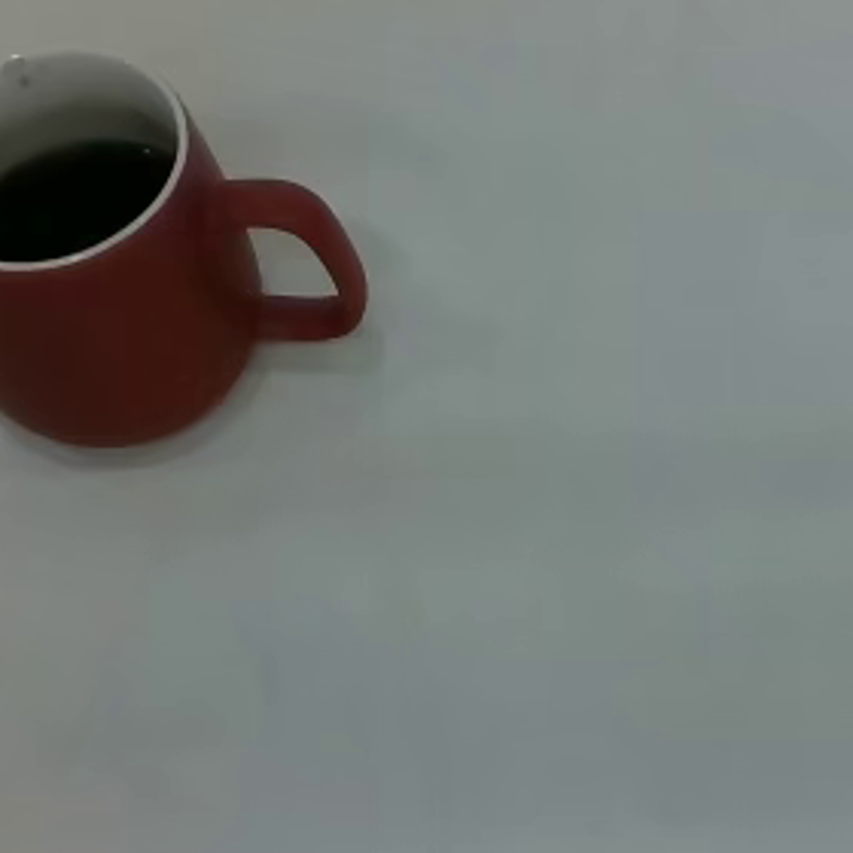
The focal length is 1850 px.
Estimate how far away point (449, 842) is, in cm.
51.6
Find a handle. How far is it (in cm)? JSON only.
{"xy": [248, 202], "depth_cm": 54.7}
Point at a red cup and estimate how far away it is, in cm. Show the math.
Position in the image: (120, 339)
Edges: (15, 59), (213, 403)
Size in pixels = √((213 − 15)² + (403 − 59)²) = 397 px
Physical size ≈ 11.9 cm
Depth = focal length × physical size / size in pixels = 1850 × 11.9 / 397 = 55.5 cm
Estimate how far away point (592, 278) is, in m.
0.605
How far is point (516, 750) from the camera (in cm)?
52.8
